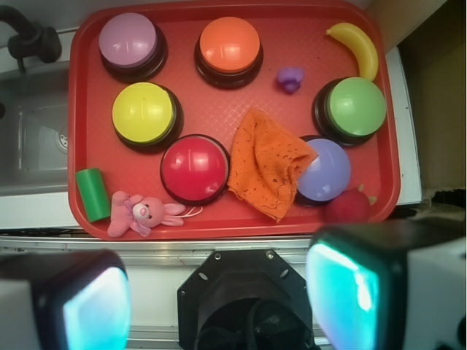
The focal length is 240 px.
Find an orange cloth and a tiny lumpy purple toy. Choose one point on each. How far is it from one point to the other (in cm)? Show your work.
Orange cloth: pixel (269, 164), depth ~ 27.0 cm
Tiny lumpy purple toy: pixel (290, 79), depth ~ 28.6 cm
Offset across the image ~ 10.8 cm
Depth offset = 28.6 - 27.0 = 1.6 cm
Total distance = sqrt(offset across the image**2 + depth offset**2) = sqrt(10.8**2 + 1.6**2) = 10.9 cm
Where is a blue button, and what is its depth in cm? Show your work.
Location: (327, 170)
Edge pixels: (321, 204), (329, 139)
Size in pixels = sqrt((329 - 321)**2 + (204 - 139)**2) = 65 px
Physical size ~ 7.5 cm
Depth = focal length * physical size / size in pixels = 240 * 7.5 / 65 = 27.7 cm
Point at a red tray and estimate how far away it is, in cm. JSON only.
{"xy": [219, 109], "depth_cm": 31.2}
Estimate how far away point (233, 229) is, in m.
0.294
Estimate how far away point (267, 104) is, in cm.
31.1
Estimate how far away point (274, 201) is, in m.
0.278
